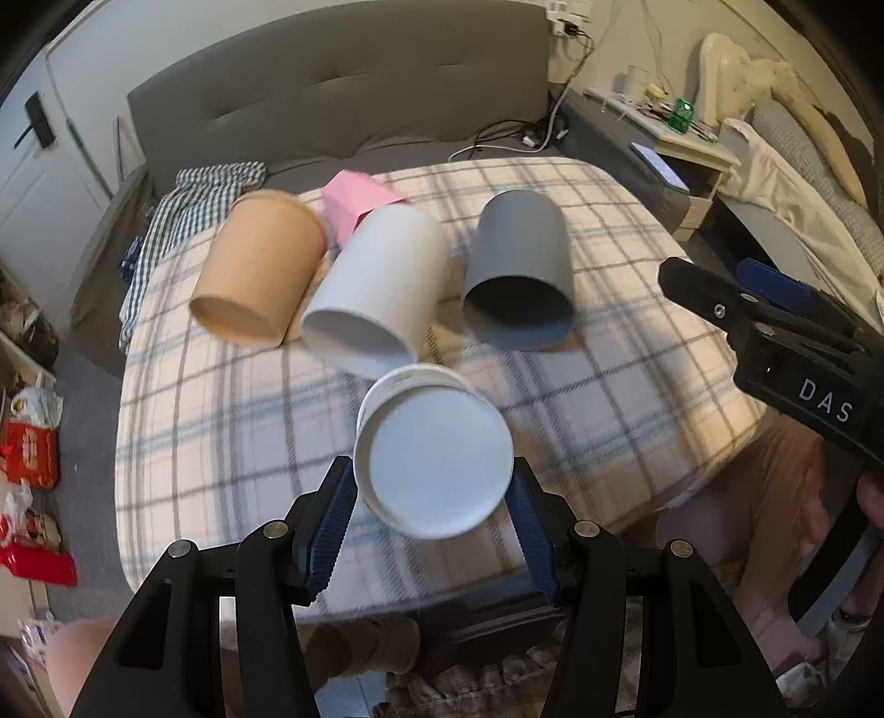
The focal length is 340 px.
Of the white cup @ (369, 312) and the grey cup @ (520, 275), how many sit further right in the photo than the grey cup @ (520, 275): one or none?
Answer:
none
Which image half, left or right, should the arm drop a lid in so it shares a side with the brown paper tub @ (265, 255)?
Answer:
left
